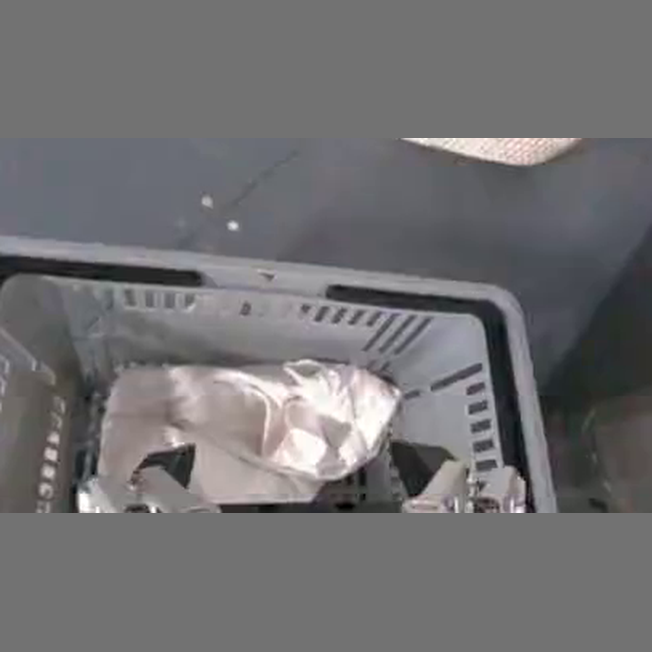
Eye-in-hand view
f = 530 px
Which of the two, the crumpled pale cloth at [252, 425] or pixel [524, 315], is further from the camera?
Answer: Pixel [524, 315]
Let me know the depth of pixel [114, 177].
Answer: 19.6 inches
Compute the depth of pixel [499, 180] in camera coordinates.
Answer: 23.9 inches
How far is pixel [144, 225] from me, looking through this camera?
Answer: 19.1 inches
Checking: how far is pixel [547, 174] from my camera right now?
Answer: 24.7 inches
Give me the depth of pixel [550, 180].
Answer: 24.6 inches
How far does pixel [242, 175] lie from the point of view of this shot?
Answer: 21.0 inches
